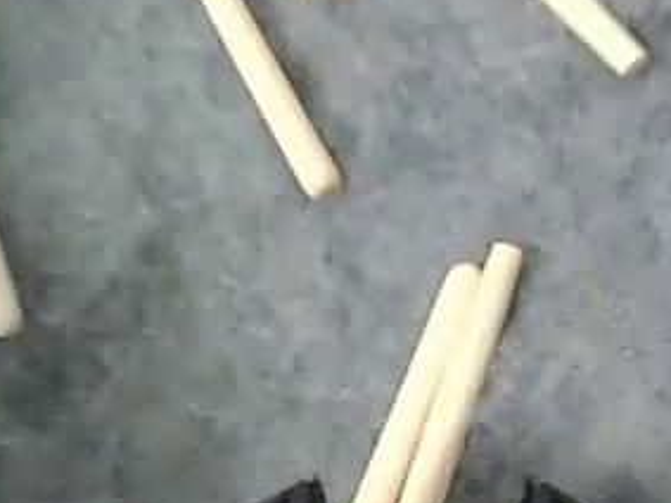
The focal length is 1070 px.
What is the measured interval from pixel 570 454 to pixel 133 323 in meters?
0.07

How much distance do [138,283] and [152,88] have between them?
1.27 inches

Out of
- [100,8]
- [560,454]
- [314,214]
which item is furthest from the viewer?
[100,8]

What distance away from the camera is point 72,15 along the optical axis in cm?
18.7

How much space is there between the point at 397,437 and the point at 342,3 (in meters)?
0.07

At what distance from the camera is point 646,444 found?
0.14 meters

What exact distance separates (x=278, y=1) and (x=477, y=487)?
0.08 m

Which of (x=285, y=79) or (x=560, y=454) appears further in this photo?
(x=285, y=79)

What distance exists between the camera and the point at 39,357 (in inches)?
6.80

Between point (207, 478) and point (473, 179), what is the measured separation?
0.193ft

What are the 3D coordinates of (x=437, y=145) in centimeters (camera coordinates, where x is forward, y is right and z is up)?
(15.9, 1.5, 1.5)

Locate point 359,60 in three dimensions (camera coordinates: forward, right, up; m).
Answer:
(0.167, 0.004, 0.029)

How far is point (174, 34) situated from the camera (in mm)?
179

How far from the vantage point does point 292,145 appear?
0.16 m

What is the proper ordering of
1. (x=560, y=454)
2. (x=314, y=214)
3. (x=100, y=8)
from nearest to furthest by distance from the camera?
1. (x=560, y=454)
2. (x=314, y=214)
3. (x=100, y=8)

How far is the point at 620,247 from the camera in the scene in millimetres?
147

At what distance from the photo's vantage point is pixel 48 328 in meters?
0.17

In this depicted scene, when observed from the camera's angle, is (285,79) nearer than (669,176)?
No

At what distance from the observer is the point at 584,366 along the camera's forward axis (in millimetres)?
145

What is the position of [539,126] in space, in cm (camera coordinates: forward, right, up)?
(15.5, 2.9, 1.8)

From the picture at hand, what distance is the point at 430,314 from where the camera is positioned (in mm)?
153

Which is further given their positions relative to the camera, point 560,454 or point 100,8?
point 100,8
